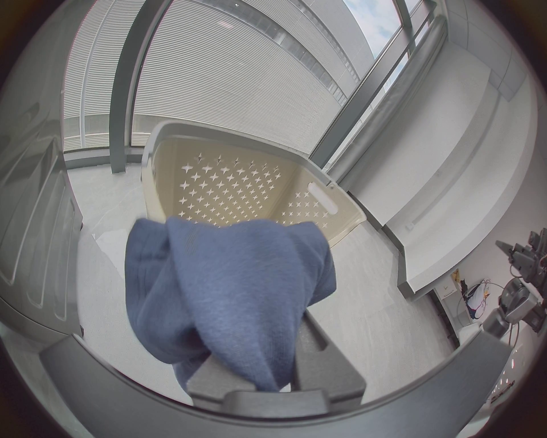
1. Give me the range from the camera to point x=140, y=215. Reply in plain English.
That's 39.1 cm.
2. does point x=285, y=104 sit further than 100 cm away from the lens
(Y/N)
N.
3. How far off is point x=351, y=168 from point x=285, y=104? Reply in plain English.
My estimate is 100.9 cm.
4. Can you tell how far point x=385, y=136 is from the camera? Reply in plain English.
Maybe 116.5 cm.
